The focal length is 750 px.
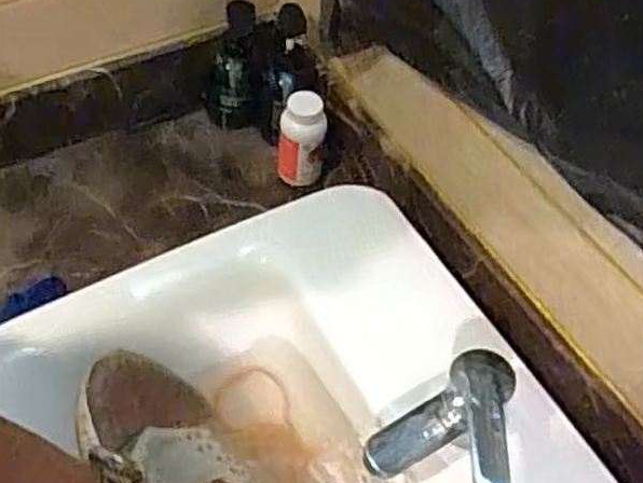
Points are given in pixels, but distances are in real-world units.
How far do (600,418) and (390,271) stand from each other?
0.23 metres

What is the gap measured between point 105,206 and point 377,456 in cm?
51.8

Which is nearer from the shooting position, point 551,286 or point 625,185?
point 625,185

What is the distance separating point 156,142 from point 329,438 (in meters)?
0.47

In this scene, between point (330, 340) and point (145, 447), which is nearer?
point (145, 447)

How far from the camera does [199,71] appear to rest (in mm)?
981

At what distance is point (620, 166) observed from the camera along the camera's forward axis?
1.602 feet

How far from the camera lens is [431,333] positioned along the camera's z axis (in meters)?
0.73

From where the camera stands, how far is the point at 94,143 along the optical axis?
0.97 metres

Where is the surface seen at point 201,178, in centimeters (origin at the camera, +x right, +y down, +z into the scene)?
(-15.8, -8.3, 97.0)

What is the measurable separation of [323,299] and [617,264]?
273 mm

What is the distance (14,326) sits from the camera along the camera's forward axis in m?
0.68

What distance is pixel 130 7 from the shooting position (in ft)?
3.02

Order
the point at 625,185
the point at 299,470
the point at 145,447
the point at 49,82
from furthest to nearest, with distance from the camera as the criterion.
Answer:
the point at 49,82 > the point at 299,470 > the point at 145,447 > the point at 625,185

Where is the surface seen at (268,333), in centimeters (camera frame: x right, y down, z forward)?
(-5.3, 9.1, 74.6)

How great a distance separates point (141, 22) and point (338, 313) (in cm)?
47.0

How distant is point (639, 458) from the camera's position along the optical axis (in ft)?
2.22

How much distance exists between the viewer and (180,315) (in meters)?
0.73

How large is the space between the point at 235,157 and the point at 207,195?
67mm

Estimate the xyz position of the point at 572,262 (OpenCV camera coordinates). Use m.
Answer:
(0.225, 0.018, 0.684)

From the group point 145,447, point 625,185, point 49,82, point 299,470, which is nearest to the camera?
point 625,185

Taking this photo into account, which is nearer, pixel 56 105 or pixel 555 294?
pixel 555 294

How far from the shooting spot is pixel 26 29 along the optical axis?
0.86 m
